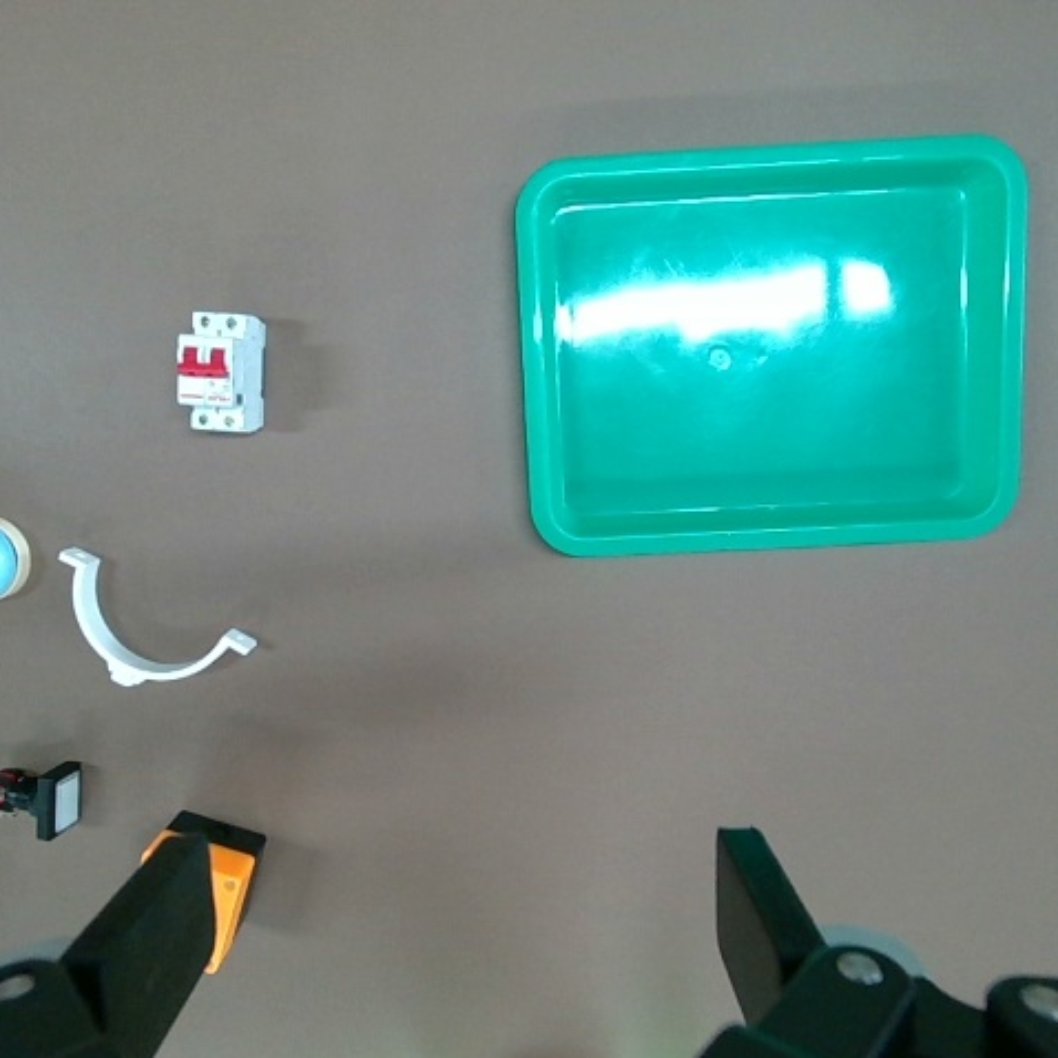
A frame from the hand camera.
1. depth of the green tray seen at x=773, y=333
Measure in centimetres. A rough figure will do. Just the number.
59
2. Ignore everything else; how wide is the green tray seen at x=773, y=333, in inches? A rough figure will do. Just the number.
13
